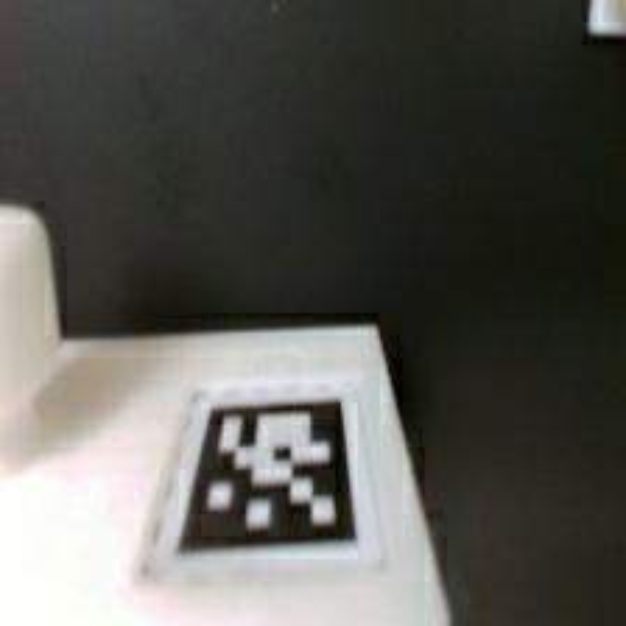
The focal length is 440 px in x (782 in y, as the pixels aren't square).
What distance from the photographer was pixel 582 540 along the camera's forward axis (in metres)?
0.10

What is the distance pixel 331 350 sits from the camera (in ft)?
0.27

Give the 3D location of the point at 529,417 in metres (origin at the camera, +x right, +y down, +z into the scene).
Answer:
(0.045, 0.013, 0.093)

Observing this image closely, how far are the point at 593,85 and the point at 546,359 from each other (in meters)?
0.03

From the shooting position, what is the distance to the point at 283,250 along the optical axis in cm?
8.6

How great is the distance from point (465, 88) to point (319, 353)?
3.9cm

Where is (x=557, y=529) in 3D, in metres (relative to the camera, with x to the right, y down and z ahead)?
(0.053, 0.027, 0.097)

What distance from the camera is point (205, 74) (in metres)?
0.08

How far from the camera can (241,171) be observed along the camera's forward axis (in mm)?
84

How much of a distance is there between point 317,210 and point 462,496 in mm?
47

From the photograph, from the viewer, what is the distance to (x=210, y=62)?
0.08 meters

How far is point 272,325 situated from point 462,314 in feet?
0.13

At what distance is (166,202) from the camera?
0.08 meters

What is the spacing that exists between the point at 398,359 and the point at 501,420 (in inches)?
0.92

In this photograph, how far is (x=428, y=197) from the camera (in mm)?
85

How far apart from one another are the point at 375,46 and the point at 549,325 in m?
0.05

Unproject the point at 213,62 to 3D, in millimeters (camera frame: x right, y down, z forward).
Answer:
(-19, -25, 81)

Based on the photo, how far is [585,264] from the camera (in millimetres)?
88
